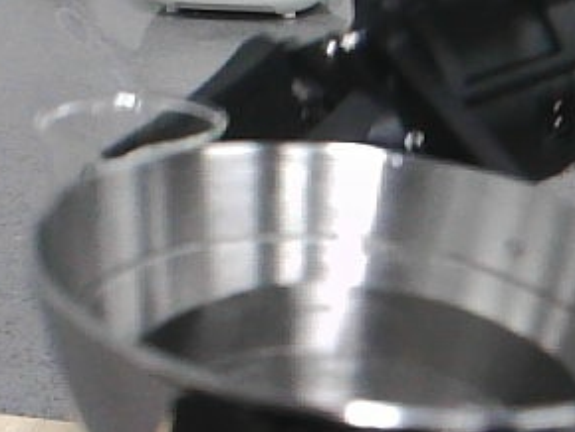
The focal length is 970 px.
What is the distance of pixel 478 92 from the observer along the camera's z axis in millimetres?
261

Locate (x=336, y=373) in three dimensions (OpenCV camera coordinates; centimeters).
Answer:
(0.4, 1.4, 8.7)

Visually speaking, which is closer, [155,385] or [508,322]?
[155,385]

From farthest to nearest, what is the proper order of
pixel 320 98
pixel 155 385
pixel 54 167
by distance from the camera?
1. pixel 54 167
2. pixel 320 98
3. pixel 155 385

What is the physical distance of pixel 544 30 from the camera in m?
0.273

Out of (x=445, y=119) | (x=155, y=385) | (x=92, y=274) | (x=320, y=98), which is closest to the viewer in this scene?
(x=155, y=385)

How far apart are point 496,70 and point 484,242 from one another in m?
0.187

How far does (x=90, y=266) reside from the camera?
73 mm

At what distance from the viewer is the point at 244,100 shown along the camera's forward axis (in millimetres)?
291

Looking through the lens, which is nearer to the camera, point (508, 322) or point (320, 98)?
point (508, 322)

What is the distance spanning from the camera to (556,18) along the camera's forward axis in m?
0.273

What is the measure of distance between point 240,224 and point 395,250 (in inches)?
0.58

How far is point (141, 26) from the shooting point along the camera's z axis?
94.6 cm

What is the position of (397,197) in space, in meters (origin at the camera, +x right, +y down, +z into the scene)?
(0.010, -0.002, 0.090)

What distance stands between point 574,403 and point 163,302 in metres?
0.035

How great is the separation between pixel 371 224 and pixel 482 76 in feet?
0.603

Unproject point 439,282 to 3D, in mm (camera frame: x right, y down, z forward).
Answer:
(14, 6, 89)

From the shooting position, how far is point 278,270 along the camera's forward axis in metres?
0.089

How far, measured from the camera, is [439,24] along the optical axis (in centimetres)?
26.7

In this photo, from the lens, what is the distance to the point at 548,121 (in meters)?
0.271

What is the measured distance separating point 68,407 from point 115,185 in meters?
0.329

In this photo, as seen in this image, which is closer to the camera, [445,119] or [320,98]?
[445,119]
